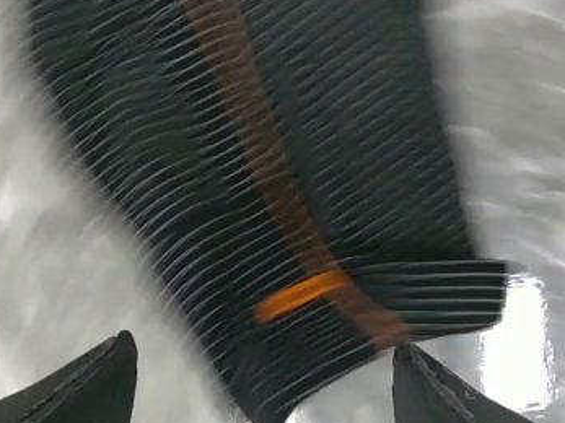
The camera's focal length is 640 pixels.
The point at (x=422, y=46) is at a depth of 27.4 centimeters.
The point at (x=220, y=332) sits 24.2 centimeters from the camera.
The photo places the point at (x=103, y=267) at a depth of 28.5 centimeters.
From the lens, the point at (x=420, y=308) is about 23.9 centimeters away.
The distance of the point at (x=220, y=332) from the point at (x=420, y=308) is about 7.7 centimeters.
